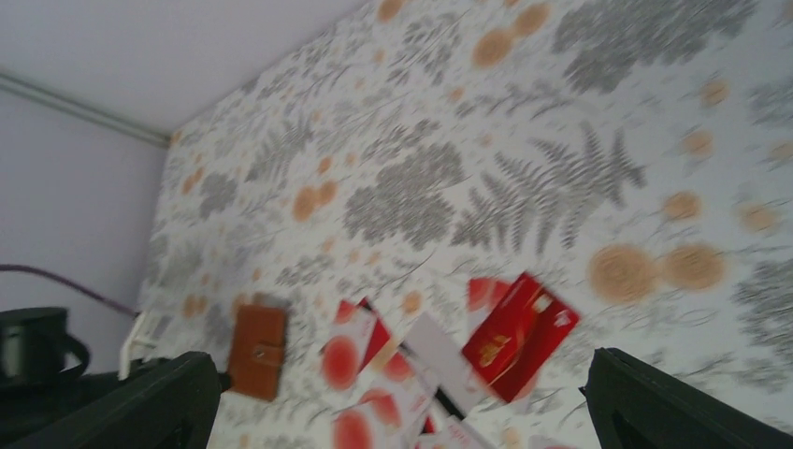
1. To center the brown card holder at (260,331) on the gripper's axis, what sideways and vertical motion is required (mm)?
left 174 mm / down 243 mm
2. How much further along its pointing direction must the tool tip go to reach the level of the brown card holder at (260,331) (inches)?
11.8 in
